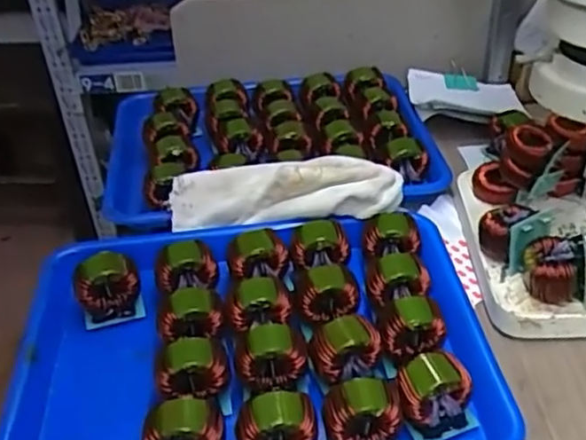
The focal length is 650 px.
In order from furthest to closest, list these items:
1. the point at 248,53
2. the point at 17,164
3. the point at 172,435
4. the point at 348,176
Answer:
1. the point at 17,164
2. the point at 248,53
3. the point at 348,176
4. the point at 172,435

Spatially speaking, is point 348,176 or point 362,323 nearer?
point 362,323

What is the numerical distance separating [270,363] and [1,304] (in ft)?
5.725

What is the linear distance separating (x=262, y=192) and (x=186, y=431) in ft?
0.785

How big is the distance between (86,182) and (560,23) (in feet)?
4.987

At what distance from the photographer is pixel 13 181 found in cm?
182.0

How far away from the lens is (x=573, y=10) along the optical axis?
16.49 inches

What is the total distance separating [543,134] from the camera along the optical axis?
0.561m

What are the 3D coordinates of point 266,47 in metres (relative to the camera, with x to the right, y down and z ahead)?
(-0.037, -0.238, 0.906)

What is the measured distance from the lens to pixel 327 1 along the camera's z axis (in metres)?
0.758

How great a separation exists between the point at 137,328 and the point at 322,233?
0.164 metres

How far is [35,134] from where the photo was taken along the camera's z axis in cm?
166.3

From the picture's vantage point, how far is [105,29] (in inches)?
68.85

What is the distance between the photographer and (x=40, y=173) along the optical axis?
1770 millimetres

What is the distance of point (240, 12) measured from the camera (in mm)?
817

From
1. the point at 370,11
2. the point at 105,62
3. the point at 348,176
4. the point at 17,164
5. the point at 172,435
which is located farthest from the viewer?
the point at 17,164

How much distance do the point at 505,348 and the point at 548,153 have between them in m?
0.170

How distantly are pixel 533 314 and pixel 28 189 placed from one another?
161.8 cm

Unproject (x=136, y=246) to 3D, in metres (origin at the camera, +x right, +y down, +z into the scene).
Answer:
(-0.133, 0.022, 0.565)

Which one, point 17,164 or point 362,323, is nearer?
point 362,323

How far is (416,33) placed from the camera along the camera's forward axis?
80.8 centimetres

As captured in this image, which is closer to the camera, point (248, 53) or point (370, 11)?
point (370, 11)

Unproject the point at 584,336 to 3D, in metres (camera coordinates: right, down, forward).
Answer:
(0.224, 0.089, 0.494)
